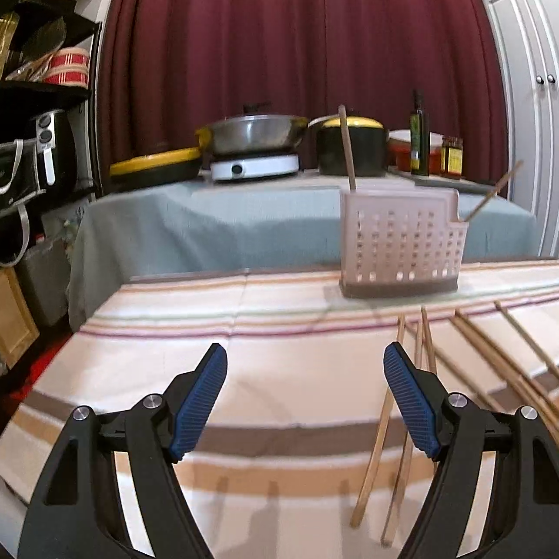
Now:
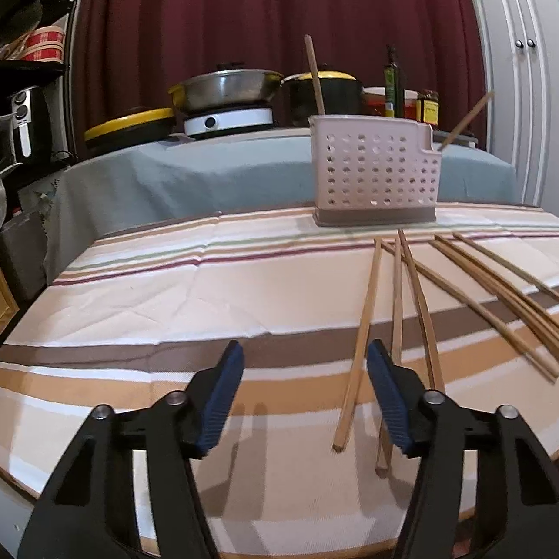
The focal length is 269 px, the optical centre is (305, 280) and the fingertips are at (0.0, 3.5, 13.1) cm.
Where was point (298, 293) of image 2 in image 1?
[326, 382]
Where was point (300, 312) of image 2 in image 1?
[327, 403]
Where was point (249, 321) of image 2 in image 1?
[280, 410]
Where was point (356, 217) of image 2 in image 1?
[382, 290]
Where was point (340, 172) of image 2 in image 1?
[369, 247]
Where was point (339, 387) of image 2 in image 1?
[359, 478]
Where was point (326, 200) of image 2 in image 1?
[353, 274]
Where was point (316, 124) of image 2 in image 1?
[346, 198]
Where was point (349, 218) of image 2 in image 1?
[375, 291]
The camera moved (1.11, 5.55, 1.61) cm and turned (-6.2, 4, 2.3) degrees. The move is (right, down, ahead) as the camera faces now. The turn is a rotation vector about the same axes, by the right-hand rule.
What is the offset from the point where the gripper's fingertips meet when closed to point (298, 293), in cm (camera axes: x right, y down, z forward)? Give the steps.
In image 1: (326, 382)
Lens distortion: too large to triangulate
Depth by eye ~ 22.5 cm
Right of the camera = (x - centre x) * depth / focal length = (298 - 305) * 22.5 / 269 = -0.6 cm
Down from the camera = (y - centre y) * depth / focal length = (293 - 280) * 22.5 / 269 = 1.1 cm
From the fingertips = (right, down, depth) - fingertips = (-0.6, 1.1, 22.5) - (0.0, 3.5, 13.1) = (-0.6, -2.4, 9.4) cm
Between the fingers? no
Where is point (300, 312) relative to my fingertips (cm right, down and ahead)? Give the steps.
In image 1: (327, 403)
Lens distortion: too large to triangulate
Depth by eye ~ 20.3 cm
Right of the camera = (x - centre x) * depth / focal length = (300 - 305) * 20.3 / 269 = -0.4 cm
Down from the camera = (y - centre y) * depth / focal length = (312 - 280) * 20.3 / 269 = 2.4 cm
From the fingertips = (right, down, depth) - fingertips = (-0.4, 2.4, 20.3) - (0.0, 3.5, 13.1) = (-0.4, -1.1, 7.2) cm
Between the fingers? no
